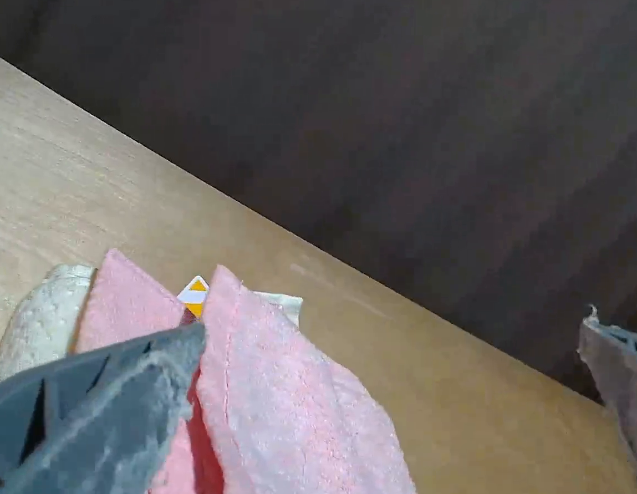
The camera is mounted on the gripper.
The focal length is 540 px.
What's the distance from my viewpoint to the spot at pixel [77, 112]?
(A) 11.4 centimetres
(B) 41.4 centimetres
(C) 78.7 centimetres
(D) 21.7 centimetres
Answer:
B
How far into the scene is the spot at pixel [71, 210], counting from the camera?
(A) 34.5 centimetres
(B) 52.3 centimetres
Answer:
A
the camera and the spot at pixel [116, 181] more than 20 centimetres apart?
(A) Yes
(B) No
Answer:
A
what depth is the spot at pixel [556, 236] at
(A) 76.5 centimetres
(B) 116.7 centimetres
Answer:
B
